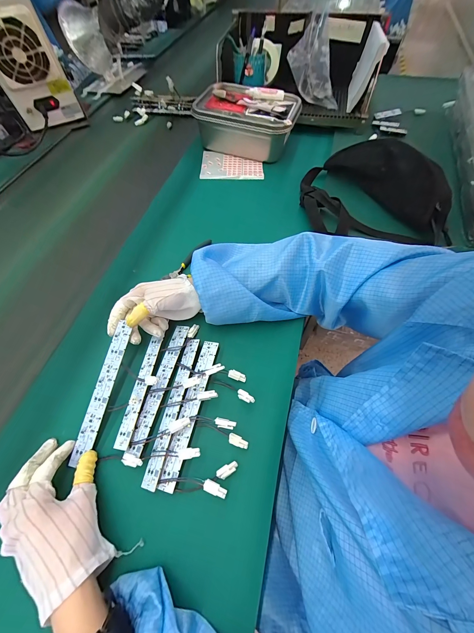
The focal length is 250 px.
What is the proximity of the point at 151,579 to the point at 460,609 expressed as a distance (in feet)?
0.826

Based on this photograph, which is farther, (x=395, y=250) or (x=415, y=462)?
(x=395, y=250)

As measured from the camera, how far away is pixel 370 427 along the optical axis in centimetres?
22.9

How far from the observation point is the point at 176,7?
1.174 meters

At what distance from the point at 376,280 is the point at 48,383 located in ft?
1.893

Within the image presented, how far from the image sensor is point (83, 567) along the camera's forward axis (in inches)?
9.16

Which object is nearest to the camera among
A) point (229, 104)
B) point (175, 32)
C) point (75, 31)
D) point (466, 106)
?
point (229, 104)

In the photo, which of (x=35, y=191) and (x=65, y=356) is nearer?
(x=65, y=356)

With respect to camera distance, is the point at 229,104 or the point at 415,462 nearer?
the point at 415,462

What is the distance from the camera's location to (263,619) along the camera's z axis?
29.5 centimetres

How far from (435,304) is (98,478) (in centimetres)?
42.7

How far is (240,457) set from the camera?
1.023ft

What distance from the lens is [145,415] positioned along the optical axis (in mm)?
331

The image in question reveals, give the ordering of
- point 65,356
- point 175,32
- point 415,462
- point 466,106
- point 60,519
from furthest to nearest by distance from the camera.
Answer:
point 175,32, point 466,106, point 65,356, point 60,519, point 415,462

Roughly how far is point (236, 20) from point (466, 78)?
64.6 cm

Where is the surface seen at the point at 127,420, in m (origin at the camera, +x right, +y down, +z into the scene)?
(-0.144, 0.137, 0.327)

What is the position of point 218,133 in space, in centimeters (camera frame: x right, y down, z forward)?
(-4.7, -45.6, 61.8)

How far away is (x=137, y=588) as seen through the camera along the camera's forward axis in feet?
0.782

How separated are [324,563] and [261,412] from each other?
0.156 meters

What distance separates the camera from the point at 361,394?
25.2cm

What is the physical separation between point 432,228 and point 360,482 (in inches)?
18.81

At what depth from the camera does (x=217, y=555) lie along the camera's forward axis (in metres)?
0.271

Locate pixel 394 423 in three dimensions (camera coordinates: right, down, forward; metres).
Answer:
(0.134, 0.091, 0.212)
